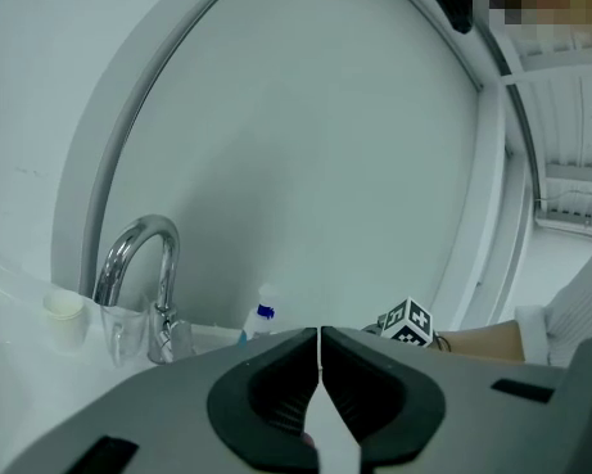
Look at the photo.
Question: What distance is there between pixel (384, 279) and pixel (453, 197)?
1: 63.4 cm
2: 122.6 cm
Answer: 1

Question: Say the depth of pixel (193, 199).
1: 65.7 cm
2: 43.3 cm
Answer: 2

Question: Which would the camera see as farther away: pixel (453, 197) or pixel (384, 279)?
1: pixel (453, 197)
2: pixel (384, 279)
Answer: 1

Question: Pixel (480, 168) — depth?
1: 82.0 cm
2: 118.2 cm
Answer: 1

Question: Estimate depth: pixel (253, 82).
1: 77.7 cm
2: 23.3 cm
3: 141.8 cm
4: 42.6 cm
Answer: 4

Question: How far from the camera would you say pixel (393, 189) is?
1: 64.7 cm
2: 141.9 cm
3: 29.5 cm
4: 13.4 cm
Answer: 1

